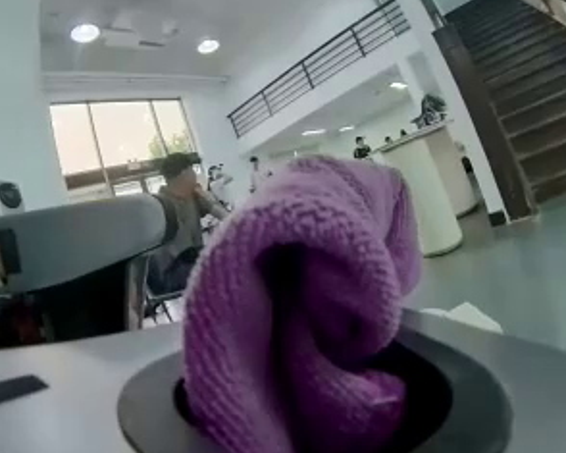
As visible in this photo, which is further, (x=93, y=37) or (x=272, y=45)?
(x=272, y=45)

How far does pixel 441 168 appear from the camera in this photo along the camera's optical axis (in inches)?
77.77

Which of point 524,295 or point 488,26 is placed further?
point 488,26

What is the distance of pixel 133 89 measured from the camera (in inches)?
251.83

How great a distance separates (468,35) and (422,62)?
1972 mm

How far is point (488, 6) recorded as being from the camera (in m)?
2.960

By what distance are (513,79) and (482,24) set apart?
5.793 feet

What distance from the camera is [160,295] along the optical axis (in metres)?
1.907

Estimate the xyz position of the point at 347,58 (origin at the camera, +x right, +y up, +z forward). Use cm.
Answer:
(134.5, 360.8, 547.1)

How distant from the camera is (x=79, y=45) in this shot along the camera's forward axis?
4.639 meters

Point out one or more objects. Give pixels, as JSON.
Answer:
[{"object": "cloth", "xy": [291, 309]}]

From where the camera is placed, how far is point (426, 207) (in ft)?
5.232

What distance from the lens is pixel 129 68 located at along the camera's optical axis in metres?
5.918

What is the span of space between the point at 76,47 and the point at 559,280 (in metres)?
7.502

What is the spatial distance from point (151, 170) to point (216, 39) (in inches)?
144.75

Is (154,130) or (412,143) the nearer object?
(412,143)

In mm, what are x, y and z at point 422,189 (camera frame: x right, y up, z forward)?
(821, 195, 1580)

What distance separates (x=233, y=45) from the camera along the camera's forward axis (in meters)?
6.828
